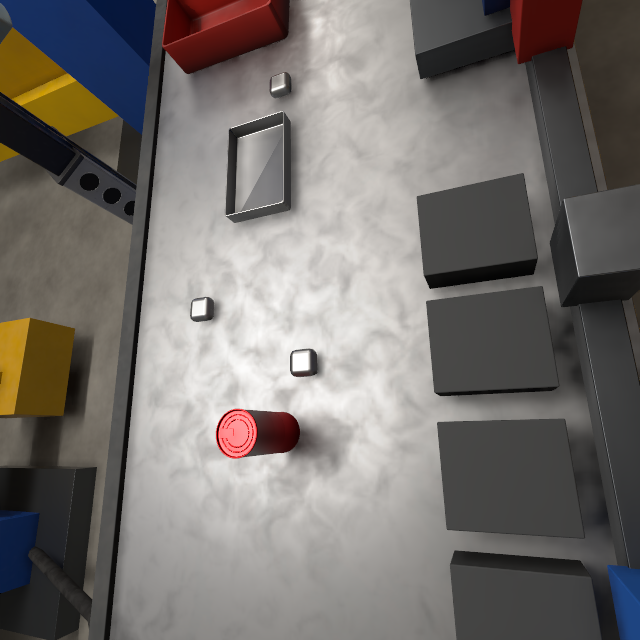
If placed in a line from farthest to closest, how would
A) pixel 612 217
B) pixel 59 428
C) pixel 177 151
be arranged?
pixel 59 428 → pixel 177 151 → pixel 612 217

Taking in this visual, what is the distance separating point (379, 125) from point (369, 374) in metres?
0.493

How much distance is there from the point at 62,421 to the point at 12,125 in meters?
1.680

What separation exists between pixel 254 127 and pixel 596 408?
836mm

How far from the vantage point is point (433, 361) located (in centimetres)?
60.7

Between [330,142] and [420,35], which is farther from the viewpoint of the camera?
[330,142]

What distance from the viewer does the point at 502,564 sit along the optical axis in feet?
1.750

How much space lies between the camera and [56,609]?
1.813 meters

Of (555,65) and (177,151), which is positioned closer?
(555,65)

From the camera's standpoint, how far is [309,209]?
32.95 inches

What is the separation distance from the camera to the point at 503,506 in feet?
1.745

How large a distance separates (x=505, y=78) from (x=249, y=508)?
2.935 feet

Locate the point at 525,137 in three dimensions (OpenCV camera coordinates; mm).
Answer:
(350, -311, 705)

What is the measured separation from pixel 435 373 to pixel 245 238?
0.497 m

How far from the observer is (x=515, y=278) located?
65.8 cm

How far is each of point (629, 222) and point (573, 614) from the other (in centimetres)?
45.2

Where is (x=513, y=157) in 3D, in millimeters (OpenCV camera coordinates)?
(329, -276, 705)

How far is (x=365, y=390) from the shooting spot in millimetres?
707

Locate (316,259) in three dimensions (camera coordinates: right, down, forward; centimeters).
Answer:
(-0.7, -11.7, 80.3)

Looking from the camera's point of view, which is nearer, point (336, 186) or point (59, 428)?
point (336, 186)

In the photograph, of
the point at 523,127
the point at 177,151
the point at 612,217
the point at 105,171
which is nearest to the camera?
the point at 612,217

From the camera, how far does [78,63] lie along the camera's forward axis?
5.929ft

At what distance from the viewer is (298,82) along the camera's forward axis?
928 mm
